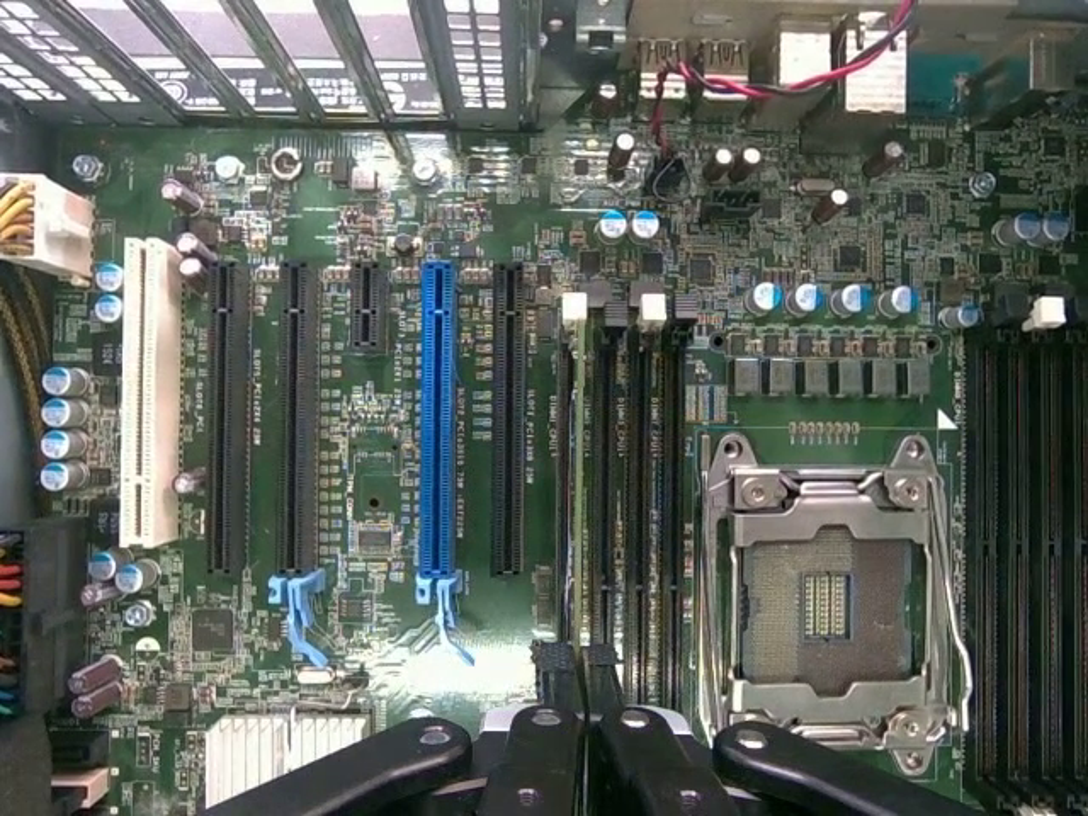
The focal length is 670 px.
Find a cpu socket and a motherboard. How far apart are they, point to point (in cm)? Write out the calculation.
Cpu socket: at (837, 645), depth ≈ 20.0 cm
Motherboard: at (473, 400), depth ≈ 20.1 cm
Difference across the image ≈ 13.2 cm
Depth difference = 20.1 - 20.0 = 0.1 cm
Distance = √(difference across the image² + depth difference²) = √(13.2² + 0.1²) = 13.2 cm
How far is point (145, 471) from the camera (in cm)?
18.5
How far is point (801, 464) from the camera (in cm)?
20.3
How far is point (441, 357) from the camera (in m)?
0.194
